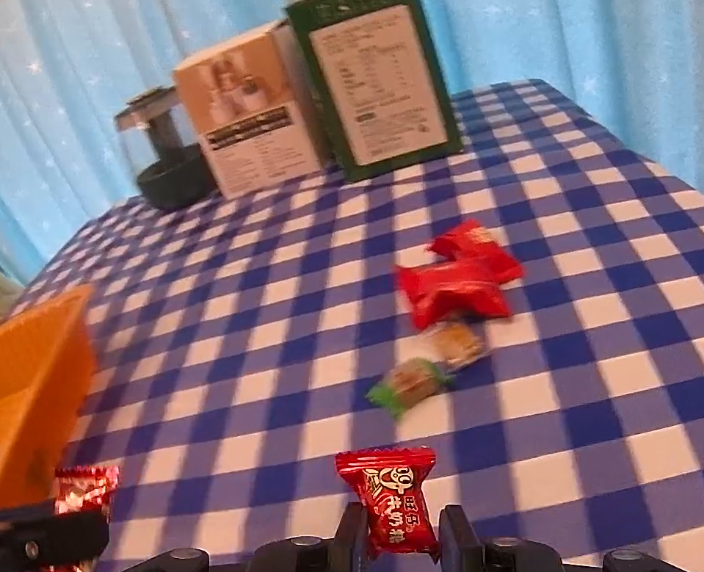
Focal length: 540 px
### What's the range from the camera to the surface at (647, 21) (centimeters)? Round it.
It's roughly 66 centimeters from the lens.

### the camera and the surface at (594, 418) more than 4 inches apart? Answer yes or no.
Yes

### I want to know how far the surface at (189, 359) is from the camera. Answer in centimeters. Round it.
The camera is 41 centimeters from the surface at (189, 359).

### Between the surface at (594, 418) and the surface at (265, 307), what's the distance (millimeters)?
I'd say 270 millimeters.

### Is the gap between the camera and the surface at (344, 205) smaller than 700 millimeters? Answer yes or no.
Yes

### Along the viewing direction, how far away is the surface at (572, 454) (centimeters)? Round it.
The camera is 23 centimeters from the surface at (572, 454).

